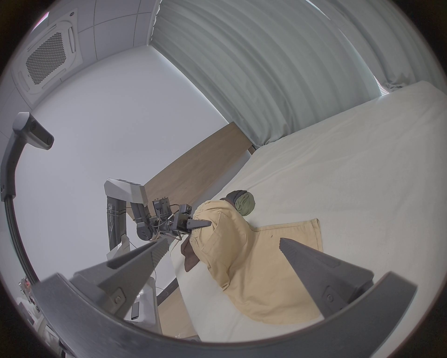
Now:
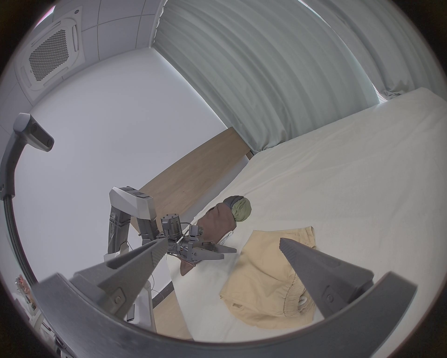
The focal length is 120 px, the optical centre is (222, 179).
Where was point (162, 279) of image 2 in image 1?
[166, 276]
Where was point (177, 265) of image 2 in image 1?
[180, 261]
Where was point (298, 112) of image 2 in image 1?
[300, 105]
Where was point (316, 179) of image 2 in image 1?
[320, 171]
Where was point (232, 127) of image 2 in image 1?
[233, 122]
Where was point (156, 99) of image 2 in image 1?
[155, 97]
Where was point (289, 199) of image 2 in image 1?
[293, 192]
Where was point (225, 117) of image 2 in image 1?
[226, 112]
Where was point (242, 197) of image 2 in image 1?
[245, 191]
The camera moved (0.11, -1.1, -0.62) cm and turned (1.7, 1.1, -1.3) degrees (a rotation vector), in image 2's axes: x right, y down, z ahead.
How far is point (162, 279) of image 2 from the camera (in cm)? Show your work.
In image 1: (166, 276)
Lens distortion: too large to triangulate
Depth ~ 80.4 cm
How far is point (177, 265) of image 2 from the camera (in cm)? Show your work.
In image 1: (180, 261)
Lens distortion: too large to triangulate
Depth ~ 54.9 cm
